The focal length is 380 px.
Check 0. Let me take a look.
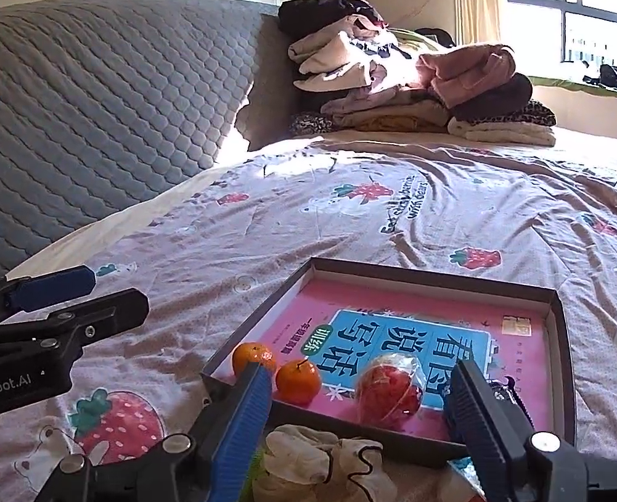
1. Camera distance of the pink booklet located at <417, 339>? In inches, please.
14.0 inches.
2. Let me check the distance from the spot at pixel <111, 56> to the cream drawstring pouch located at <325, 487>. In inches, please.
39.1 inches.
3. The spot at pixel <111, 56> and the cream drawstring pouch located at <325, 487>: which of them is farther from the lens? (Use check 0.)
The spot at pixel <111, 56>.
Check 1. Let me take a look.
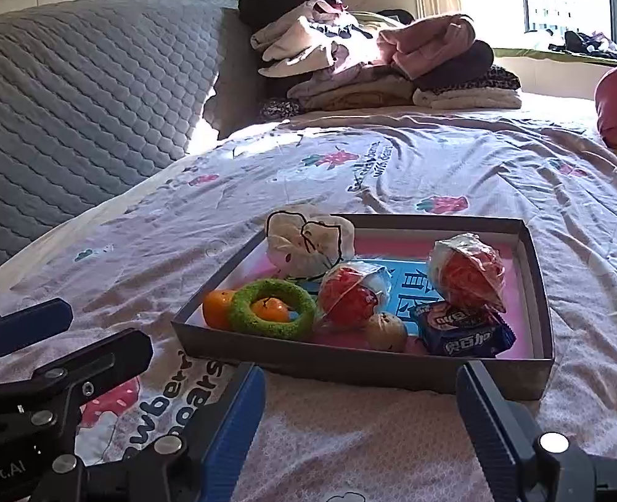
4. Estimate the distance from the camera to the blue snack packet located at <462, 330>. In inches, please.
9.4 inches.
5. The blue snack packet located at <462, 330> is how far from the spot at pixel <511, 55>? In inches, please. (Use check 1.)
113.2 inches.
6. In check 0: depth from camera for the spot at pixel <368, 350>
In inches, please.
13.9 inches.
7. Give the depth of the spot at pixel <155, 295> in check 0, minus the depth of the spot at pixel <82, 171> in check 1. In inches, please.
-11.9 inches.
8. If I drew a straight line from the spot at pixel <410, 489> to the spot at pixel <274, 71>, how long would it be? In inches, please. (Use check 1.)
56.6 inches.
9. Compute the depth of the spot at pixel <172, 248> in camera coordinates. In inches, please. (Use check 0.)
23.7 inches.
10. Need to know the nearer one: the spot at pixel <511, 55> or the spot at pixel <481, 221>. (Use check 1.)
The spot at pixel <481, 221>.
